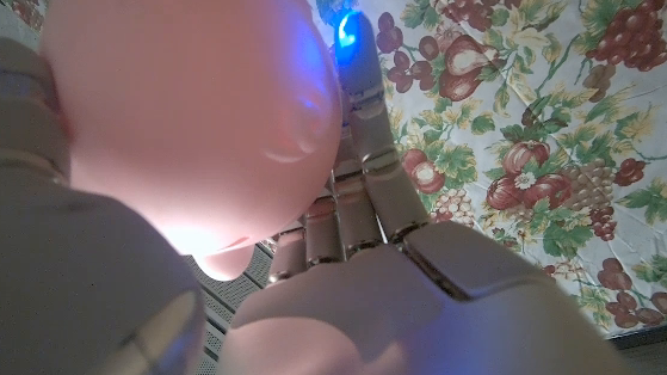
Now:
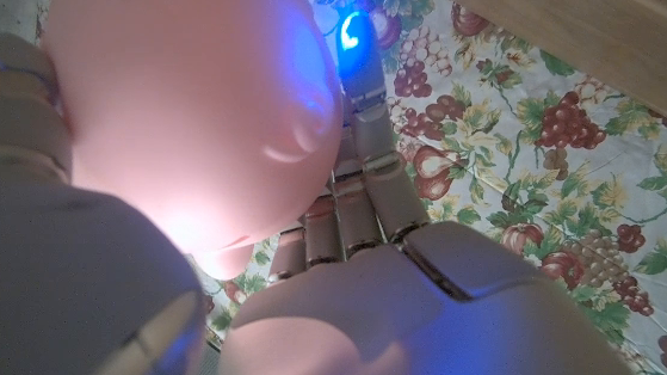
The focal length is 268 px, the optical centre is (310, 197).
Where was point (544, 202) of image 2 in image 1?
[565, 123]
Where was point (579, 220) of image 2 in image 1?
[590, 147]
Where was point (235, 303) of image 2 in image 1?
hidden
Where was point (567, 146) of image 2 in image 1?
[620, 63]
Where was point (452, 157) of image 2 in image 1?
[490, 54]
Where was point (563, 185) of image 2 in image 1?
[593, 108]
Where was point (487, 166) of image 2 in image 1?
[523, 72]
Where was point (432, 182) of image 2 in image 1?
[459, 80]
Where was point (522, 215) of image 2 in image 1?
[537, 132]
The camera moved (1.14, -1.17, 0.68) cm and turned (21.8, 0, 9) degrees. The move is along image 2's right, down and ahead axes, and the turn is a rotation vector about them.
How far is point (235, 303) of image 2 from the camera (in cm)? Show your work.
Match in image 1: hidden, so can't triangulate
Depth by eye ≈ 65.5 cm
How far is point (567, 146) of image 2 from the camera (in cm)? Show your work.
Match in image 1: (620, 63)
Lens distortion: small, but non-square pixels can throw off triangulation
Depth by eye ≈ 42.1 cm
